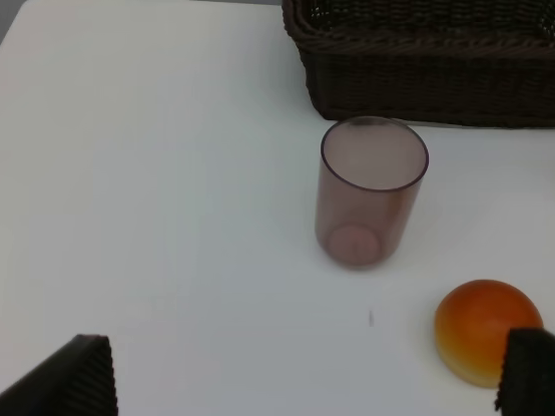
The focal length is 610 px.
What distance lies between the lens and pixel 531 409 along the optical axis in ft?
0.325

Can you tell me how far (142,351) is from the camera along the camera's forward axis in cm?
41.1

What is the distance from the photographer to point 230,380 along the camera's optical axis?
401mm

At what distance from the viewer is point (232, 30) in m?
0.646

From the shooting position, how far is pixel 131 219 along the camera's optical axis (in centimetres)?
48.2

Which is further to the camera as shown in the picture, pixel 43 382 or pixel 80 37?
pixel 80 37

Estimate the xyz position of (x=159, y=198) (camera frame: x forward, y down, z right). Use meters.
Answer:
(0.495, -0.007, -0.095)

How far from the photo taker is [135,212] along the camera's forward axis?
486 mm

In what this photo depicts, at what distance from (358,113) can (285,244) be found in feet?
0.495

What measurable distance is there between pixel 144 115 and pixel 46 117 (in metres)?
0.086

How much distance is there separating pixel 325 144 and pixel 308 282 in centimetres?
10.8

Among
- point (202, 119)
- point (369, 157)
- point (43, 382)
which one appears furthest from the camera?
point (202, 119)

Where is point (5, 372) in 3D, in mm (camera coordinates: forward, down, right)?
(399, 105, -174)

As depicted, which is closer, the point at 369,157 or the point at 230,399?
the point at 230,399

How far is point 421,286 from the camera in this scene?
0.452 metres

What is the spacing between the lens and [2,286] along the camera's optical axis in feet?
1.441

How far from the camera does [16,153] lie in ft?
1.710

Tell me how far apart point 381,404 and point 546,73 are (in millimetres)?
290

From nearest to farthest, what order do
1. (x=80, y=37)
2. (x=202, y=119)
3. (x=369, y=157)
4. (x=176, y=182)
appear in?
(x=369, y=157) < (x=176, y=182) < (x=202, y=119) < (x=80, y=37)

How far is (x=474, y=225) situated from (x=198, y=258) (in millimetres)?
221

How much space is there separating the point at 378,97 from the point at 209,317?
0.237m

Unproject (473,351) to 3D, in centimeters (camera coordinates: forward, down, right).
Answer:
(38.4, 8.9, 12.2)

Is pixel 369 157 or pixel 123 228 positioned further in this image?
pixel 123 228
